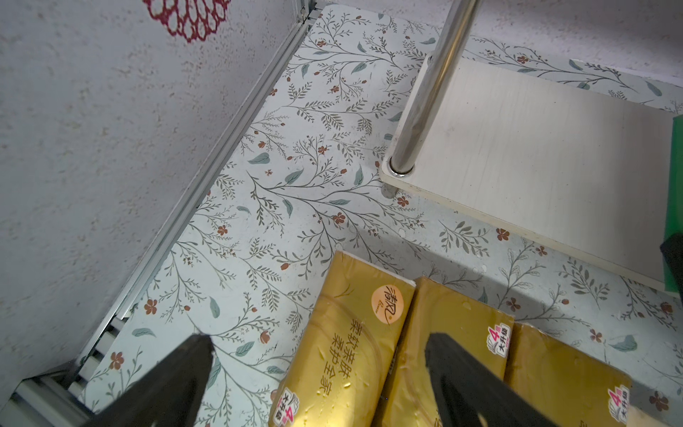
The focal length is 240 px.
Query: Lateral offset, tool tip to the outermost gold pack near x=331, y=386?
Result: 0.5 cm to the right
Query: How far forward must the end effector still travel before its fingertips draw even with the outermost gold pack near x=331, y=386?
Result: 5.2 cm
